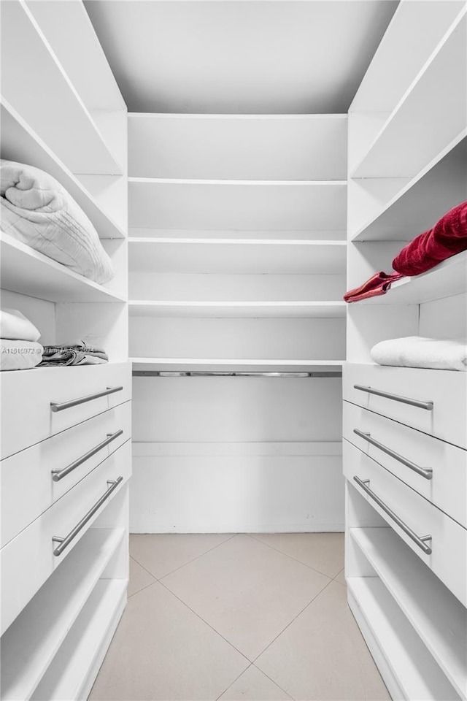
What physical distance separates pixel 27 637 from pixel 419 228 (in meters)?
1.76

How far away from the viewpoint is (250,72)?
4.60 ft

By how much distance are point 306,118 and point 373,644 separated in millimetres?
1955

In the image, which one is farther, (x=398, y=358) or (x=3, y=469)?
(x=398, y=358)

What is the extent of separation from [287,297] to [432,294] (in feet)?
2.68

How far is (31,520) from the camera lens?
0.68 meters

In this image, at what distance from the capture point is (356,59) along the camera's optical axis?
1.37 metres

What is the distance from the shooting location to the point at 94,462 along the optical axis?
1011 millimetres

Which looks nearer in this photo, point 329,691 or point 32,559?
point 32,559

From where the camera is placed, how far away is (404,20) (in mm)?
1051

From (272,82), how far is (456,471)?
1624mm

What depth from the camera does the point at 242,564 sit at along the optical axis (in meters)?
1.61

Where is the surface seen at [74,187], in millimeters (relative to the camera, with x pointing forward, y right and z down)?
(1010, -477, -487)

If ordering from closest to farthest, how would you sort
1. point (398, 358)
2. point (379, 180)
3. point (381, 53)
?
point (398, 358), point (381, 53), point (379, 180)

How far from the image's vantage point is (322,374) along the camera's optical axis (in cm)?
188

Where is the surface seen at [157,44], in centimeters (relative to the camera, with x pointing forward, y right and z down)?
(129, -29, -117)

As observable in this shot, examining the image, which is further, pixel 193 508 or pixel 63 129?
pixel 193 508

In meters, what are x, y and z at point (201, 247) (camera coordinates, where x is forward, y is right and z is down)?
(1.53, -0.14, -0.46)

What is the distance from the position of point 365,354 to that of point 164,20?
1.45 metres

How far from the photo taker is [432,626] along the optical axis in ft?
2.92

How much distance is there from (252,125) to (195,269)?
71 centimetres

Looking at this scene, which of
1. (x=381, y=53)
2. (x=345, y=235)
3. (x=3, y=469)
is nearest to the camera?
(x=3, y=469)

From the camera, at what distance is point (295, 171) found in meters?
1.70
